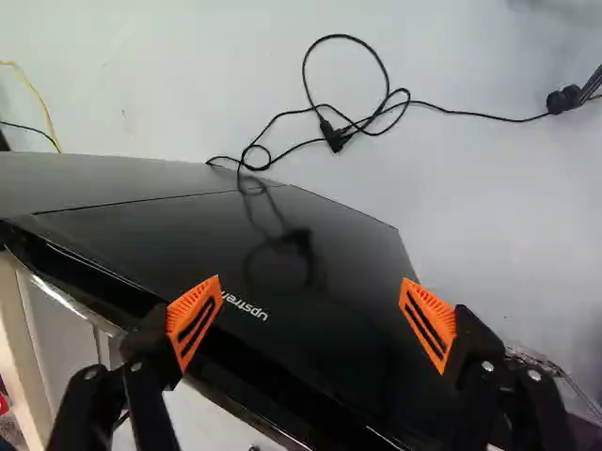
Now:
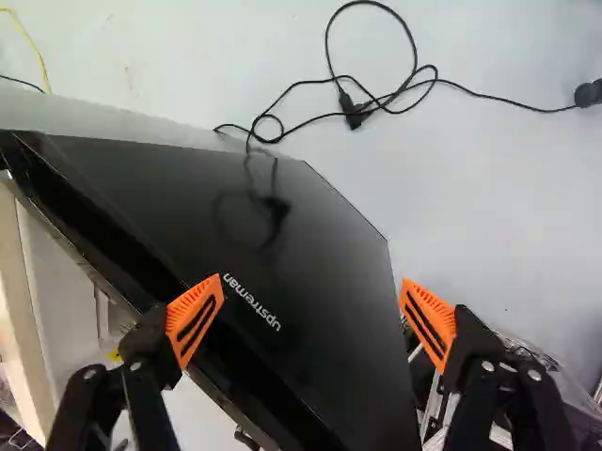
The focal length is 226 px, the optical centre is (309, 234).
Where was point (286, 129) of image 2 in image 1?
[273, 156]
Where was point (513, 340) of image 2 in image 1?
[515, 348]
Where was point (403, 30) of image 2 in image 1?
[374, 59]
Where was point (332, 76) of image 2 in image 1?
[312, 105]
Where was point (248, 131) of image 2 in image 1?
[238, 161]
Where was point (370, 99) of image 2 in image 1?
[349, 123]
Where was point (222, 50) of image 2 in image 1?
[209, 89]
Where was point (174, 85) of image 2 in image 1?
[167, 124]
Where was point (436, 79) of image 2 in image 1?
[409, 101]
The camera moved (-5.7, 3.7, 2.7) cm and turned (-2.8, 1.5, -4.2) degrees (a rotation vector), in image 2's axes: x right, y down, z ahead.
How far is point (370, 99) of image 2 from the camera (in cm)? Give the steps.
Match in image 1: (349, 123)
Lens distortion: small
Without the rotation = (349, 123) rotated by (2.8, -1.5, 4.2) degrees = (352, 113)
Disparity in x = 352 - 370 = -18 px
Pixels from centre = 352 - 309 = 43 px
Depth = (focal length · move right - pixels from centre · move ahead) / disparity = (226 · (-5.7) - 43 · 2.7) / (-18) = (-1288.2 - 116.1) / (-18) = -1404.3 / (-18) = 78.0 cm
